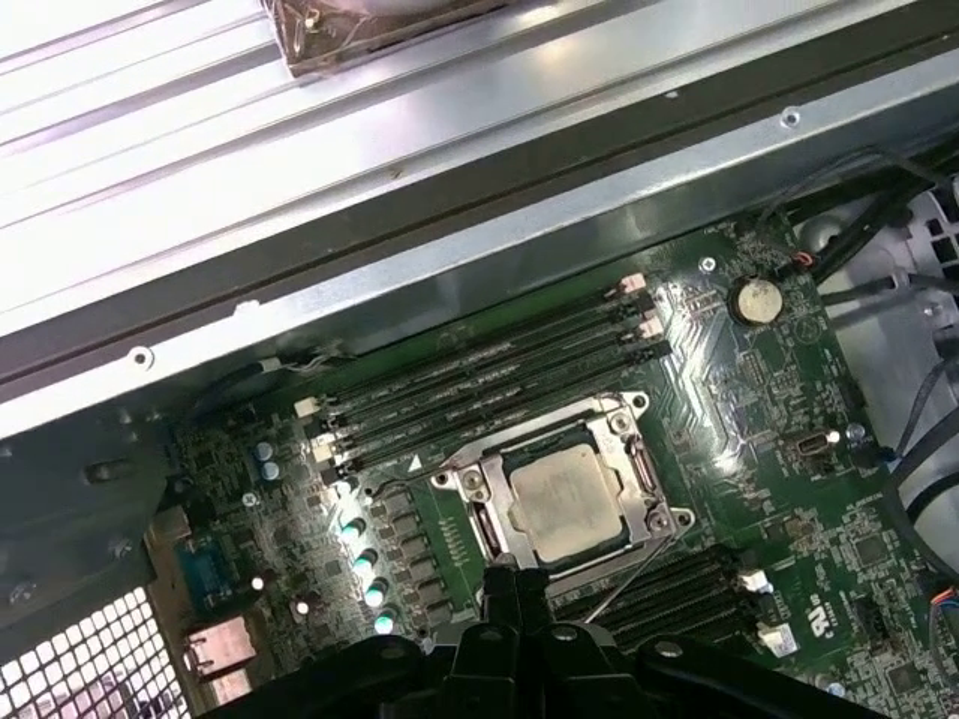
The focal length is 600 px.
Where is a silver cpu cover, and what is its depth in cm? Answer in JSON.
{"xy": [561, 490], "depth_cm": 25.5}
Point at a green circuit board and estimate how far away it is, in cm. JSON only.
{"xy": [740, 393], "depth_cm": 26.7}
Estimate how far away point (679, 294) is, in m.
0.268
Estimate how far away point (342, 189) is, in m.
0.295
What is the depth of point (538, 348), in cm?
26.3
